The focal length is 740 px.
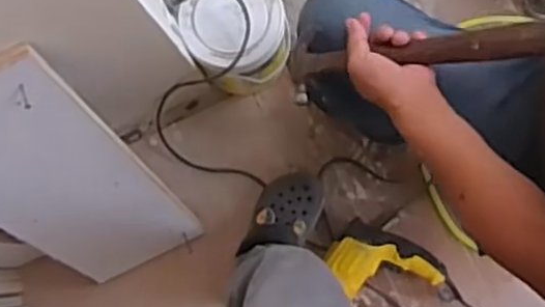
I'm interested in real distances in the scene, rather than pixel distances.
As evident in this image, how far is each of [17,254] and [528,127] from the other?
0.848 metres

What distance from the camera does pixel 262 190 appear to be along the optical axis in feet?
4.506

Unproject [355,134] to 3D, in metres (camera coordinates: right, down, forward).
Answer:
(0.157, -0.036, 1.389)

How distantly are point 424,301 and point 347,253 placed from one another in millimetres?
185

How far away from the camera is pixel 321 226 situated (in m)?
1.381

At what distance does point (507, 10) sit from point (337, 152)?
1.379 feet

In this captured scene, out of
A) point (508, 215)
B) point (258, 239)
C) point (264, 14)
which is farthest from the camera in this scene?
point (258, 239)

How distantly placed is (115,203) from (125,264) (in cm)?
25.6

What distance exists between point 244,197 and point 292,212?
110 mm

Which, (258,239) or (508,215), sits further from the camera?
(258,239)

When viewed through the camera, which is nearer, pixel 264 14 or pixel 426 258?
pixel 264 14

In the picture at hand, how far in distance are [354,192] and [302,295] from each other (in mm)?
561

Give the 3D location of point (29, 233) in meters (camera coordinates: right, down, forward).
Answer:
(-0.368, 0.121, 1.143)

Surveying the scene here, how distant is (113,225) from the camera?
4.023 ft

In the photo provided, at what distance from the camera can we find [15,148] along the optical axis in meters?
0.921

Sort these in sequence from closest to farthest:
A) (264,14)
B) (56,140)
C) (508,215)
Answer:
(508,215)
(56,140)
(264,14)

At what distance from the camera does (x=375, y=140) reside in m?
1.386

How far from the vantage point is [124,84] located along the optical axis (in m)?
1.414

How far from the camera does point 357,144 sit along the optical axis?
139.0 centimetres

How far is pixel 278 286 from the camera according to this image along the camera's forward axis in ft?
2.764

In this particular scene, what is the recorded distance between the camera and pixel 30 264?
1.372 metres

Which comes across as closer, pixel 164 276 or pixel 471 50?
pixel 471 50

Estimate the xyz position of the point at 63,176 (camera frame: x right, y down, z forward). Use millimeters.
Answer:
(-285, 31, 1023)
